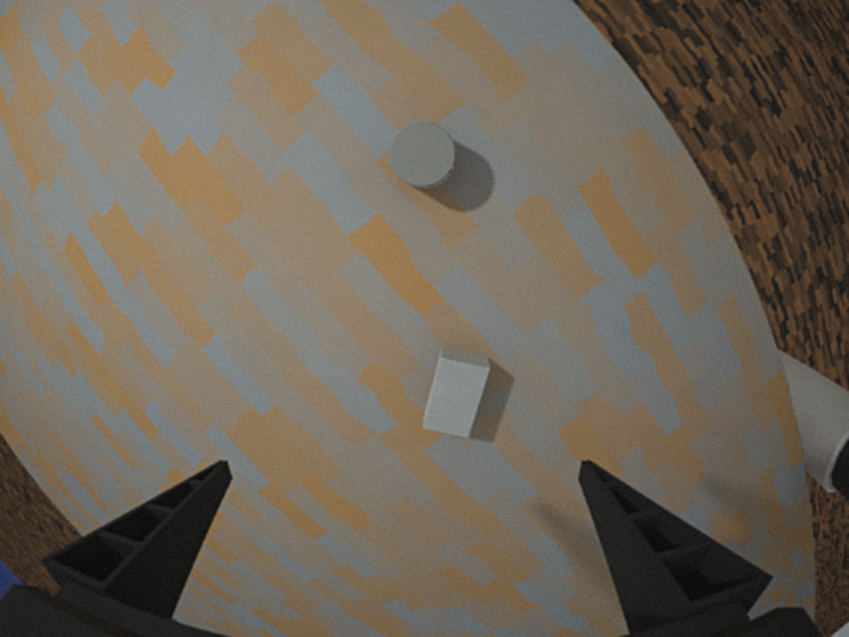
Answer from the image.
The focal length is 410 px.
<question>Which of the cylinder at (422,154) and the block at (455,392) has the smaller distance to the fingertips?</question>
<answer>The block.</answer>
<question>how far is the spot at pixel (154,102) off the gripper centerline, left or right?</question>
<answer>Left: 164 millimeters.</answer>
<question>relative position of the spot at pixel (158,17) wrt fingertips in gripper coords</question>
<answer>Left: 168 millimeters, up: 211 millimeters, forward: 132 millimeters.</answer>
<question>Project the fingertip-to-spot at pixel (131,402) vector onto the approach axis: how long is it?</question>
<answer>133 millimeters.</answer>
<question>Looking at the gripper, is the spot at pixel (131,402) off to its left or its right?</question>
<answer>Left.</answer>
<question>Depth to the spot at pixel (154,102), please.</question>
<answer>193 millimeters.</answer>
<question>I want to point straight at the spot at pixel (154,102). In my camera view, up or down?</question>
<answer>Up.</answer>
